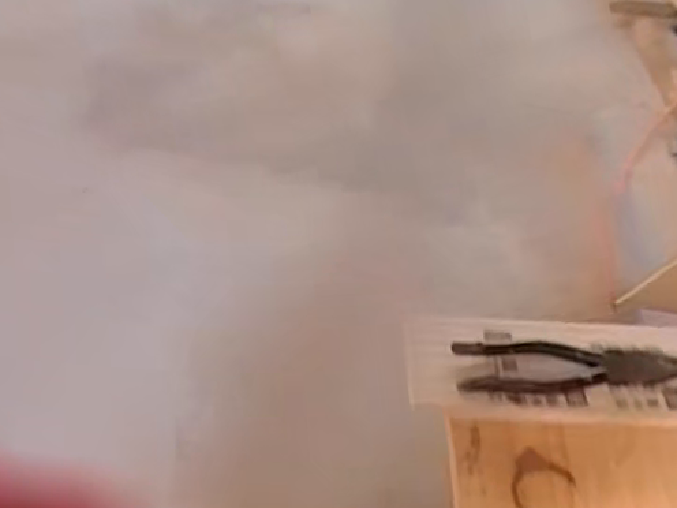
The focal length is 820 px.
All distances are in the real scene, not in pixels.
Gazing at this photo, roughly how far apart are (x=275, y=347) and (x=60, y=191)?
24.51 inches

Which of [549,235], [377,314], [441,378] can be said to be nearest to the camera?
[441,378]

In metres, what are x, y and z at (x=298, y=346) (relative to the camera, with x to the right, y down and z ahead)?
(-0.090, 0.206, 1.832)

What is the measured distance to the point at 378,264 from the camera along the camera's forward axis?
1851mm

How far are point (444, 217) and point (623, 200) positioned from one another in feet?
1.237

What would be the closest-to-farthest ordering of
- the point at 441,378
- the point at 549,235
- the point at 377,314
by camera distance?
the point at 441,378, the point at 549,235, the point at 377,314

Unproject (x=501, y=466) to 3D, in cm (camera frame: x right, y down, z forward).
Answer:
(12.3, 16.0, 61.6)

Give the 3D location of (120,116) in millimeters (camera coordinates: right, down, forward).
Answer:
(-495, -312, 1873)

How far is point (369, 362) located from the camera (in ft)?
5.830

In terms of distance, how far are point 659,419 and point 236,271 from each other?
1.346 m

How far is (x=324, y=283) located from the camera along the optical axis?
1882 mm

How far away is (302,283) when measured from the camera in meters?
1.882

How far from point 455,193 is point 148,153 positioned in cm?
70.0

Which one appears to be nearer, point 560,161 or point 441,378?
point 441,378

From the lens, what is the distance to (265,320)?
6.224ft

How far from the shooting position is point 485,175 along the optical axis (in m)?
1.818

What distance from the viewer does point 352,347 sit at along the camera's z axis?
5.875 ft

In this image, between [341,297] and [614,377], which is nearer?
[614,377]

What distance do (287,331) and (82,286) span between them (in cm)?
50.4

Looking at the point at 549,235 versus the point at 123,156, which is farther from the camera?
the point at 123,156

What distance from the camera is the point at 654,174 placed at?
1.682m

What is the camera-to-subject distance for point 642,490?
60.9cm

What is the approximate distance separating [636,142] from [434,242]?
18.85 inches
